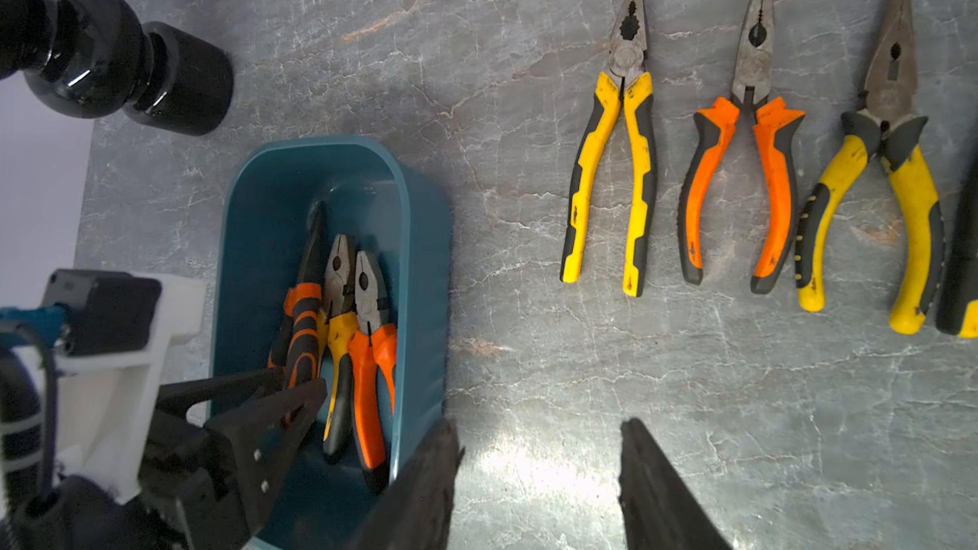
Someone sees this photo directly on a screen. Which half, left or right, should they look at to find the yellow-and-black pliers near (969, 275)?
right

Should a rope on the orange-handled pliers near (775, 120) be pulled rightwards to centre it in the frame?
no

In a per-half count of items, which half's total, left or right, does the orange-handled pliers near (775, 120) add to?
right

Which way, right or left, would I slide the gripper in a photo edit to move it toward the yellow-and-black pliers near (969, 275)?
right

